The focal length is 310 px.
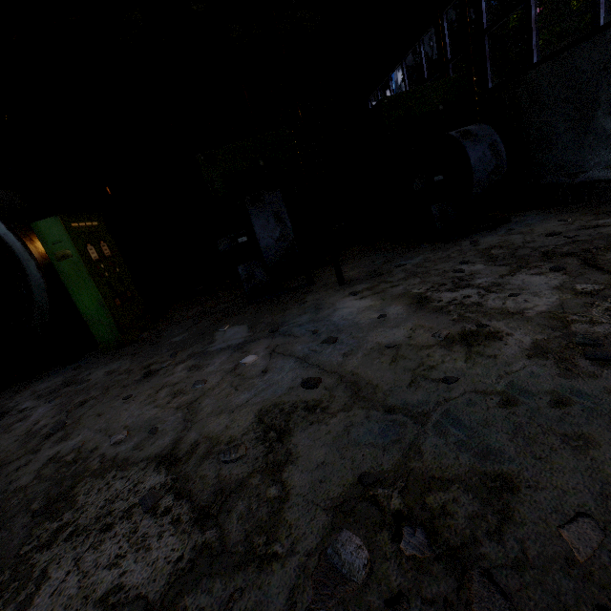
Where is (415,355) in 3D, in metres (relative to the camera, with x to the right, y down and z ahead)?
(0.98, 0.45, 2.72)

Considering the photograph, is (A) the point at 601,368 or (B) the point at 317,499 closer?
(B) the point at 317,499

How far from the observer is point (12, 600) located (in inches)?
66.1

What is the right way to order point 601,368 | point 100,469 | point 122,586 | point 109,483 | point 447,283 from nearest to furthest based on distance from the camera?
point 122,586 → point 601,368 → point 109,483 → point 100,469 → point 447,283

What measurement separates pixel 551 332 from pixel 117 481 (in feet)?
11.8

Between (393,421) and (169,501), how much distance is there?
1574 millimetres

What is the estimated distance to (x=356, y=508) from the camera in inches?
62.9

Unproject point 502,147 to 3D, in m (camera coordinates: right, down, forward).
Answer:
(3.49, -2.79, 5.40)

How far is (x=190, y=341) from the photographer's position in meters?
4.91

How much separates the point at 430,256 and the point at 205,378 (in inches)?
167

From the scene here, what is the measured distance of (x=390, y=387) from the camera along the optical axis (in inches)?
95.4

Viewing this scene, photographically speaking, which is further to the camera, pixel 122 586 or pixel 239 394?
pixel 239 394

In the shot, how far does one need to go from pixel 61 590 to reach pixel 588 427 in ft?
9.75

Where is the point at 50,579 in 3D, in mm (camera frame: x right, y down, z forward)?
(-1448, 1551, 1732)

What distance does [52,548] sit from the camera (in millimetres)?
1923

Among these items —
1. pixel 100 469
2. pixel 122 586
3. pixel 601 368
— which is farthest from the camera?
pixel 100 469

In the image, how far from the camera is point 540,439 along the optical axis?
5.43ft

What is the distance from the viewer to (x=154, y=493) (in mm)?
2074

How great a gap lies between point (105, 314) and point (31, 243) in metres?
1.60

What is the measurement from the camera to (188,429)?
2.69 metres

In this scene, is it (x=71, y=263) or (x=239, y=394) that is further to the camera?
(x=71, y=263)

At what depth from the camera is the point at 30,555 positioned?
6.32ft

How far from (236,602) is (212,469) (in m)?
0.89
